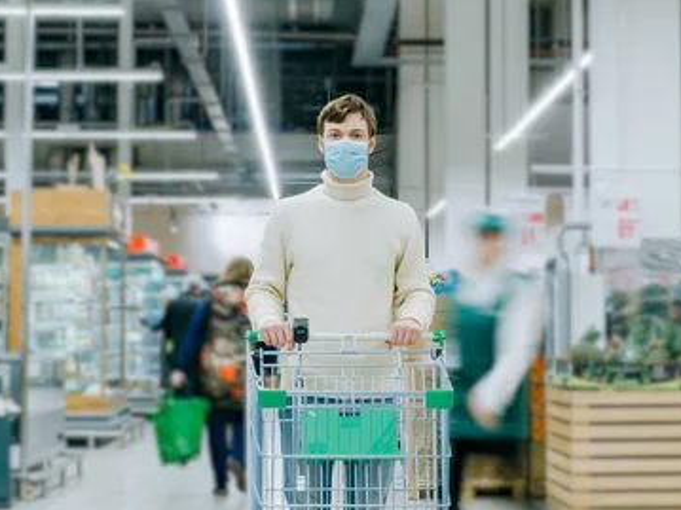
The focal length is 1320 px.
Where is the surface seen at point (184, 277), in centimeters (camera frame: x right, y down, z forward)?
(-257, 38, 2183)

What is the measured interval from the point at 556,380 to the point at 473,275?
28.9 feet

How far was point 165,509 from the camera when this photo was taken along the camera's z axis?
991cm

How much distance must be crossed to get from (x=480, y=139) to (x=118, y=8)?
760cm

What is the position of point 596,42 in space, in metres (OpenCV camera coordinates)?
(2.47, -2.05, 12.67)

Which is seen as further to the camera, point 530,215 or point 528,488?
point 530,215

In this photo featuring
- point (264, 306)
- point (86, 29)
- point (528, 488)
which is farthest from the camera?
point (86, 29)

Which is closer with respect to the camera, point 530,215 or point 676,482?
point 676,482

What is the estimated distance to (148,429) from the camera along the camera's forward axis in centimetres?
1899

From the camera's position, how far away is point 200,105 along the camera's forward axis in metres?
26.4

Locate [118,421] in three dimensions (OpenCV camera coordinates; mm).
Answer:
(-2675, 2013, 15929)

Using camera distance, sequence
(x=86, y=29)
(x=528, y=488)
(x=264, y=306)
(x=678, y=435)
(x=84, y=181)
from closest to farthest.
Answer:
(x=264, y=306)
(x=678, y=435)
(x=528, y=488)
(x=86, y=29)
(x=84, y=181)

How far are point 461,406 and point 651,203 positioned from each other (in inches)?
418

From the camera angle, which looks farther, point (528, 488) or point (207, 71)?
point (207, 71)

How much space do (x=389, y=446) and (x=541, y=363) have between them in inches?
410

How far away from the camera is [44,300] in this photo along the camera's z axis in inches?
596

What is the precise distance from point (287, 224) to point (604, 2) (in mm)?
12413

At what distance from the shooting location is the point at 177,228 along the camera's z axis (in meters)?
28.0

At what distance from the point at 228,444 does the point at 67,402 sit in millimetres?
5978

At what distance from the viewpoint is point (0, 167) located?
28249 mm

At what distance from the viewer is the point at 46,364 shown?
12156mm

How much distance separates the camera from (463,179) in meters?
17.0

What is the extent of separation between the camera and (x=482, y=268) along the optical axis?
0.80 m
